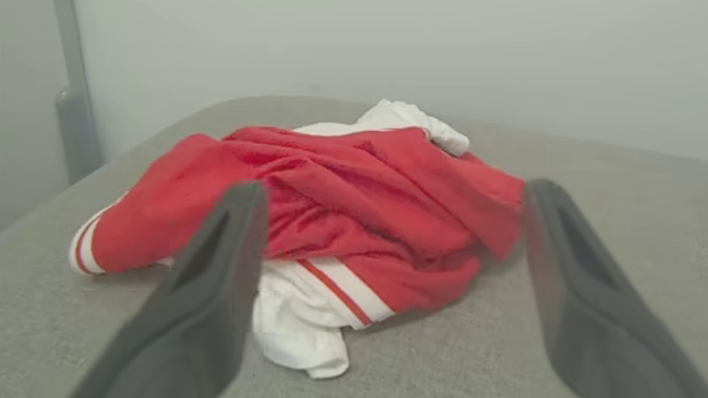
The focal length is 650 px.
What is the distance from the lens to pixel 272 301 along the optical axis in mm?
294

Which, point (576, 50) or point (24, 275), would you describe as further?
point (576, 50)

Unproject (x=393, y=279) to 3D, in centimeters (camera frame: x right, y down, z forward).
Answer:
(1.8, 3.7, 30.0)

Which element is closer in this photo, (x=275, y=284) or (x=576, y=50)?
(x=275, y=284)

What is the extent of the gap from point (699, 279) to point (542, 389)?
12.8 centimetres

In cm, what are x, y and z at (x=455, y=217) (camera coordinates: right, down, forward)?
(5.0, 0.9, 31.6)

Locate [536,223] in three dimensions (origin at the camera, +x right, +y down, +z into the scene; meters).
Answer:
(0.028, 0.004, 0.097)

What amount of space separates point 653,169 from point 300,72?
0.458 meters

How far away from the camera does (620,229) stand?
37.7 cm

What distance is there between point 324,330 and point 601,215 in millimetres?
196

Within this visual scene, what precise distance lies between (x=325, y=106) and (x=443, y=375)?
33.0cm

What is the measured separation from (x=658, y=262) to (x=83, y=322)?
0.992 feet

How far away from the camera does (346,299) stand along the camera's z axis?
11.74 inches

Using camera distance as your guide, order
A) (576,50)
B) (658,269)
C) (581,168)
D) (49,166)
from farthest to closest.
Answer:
(49,166)
(576,50)
(581,168)
(658,269)

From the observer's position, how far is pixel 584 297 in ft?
0.262

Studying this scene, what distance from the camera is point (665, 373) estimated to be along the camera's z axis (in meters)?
0.069

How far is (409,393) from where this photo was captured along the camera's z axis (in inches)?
10.97

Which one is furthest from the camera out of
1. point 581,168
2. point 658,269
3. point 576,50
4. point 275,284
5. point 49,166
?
point 49,166

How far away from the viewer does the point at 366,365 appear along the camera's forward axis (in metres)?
0.292

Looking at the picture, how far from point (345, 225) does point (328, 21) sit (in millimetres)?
486

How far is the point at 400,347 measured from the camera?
0.984 feet

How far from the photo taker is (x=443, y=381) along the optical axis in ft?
0.926

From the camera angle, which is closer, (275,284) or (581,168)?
(275,284)
